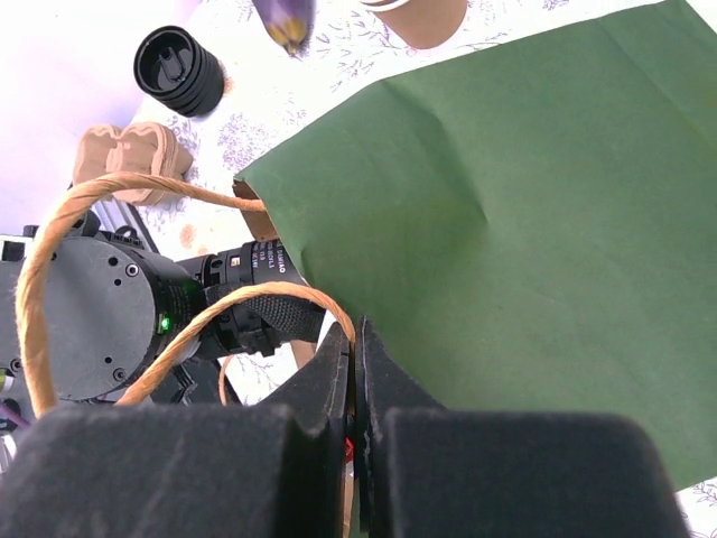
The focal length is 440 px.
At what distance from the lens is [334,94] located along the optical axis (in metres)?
0.48

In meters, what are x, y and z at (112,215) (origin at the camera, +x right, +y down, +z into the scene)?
(-0.384, -0.091, 0.681)

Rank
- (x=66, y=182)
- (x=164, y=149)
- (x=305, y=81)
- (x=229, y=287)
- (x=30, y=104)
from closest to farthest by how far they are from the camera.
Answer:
1. (x=229, y=287)
2. (x=305, y=81)
3. (x=164, y=149)
4. (x=30, y=104)
5. (x=66, y=182)

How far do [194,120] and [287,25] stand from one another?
0.673 ft

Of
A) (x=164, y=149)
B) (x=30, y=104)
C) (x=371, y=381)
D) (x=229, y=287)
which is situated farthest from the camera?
(x=30, y=104)

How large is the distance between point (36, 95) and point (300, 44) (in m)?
0.42

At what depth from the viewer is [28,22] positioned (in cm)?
57.6

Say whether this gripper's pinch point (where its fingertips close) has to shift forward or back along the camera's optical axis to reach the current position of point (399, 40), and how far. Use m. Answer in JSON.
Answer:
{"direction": "forward", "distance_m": 0.289}

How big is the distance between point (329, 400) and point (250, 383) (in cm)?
44.0

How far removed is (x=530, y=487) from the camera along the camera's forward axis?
0.03 meters

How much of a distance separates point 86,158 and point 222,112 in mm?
234

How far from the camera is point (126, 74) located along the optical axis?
0.69 meters

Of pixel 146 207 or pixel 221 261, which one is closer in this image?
pixel 221 261

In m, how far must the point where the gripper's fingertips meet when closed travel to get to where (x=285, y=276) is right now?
0.07

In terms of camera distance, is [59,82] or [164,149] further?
[59,82]

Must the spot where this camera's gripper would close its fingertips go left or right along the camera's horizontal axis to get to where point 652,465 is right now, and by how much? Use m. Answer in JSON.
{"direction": "right", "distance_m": 0.023}

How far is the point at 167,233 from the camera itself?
60.9cm

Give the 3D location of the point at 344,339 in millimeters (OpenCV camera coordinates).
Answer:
(-4, 18, 123)

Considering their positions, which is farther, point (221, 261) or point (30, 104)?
point (30, 104)

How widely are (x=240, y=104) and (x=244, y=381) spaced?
1.125ft

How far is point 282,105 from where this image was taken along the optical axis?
515 millimetres

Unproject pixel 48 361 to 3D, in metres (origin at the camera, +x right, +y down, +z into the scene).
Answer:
(-0.102, 0.029, 0.143)

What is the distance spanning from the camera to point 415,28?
376 mm

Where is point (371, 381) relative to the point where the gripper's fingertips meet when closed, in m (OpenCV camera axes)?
(0.004, 0.003, -0.058)

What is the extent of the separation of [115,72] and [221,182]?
0.31 metres

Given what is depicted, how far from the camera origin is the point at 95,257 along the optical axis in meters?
0.16

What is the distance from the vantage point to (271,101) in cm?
52.6
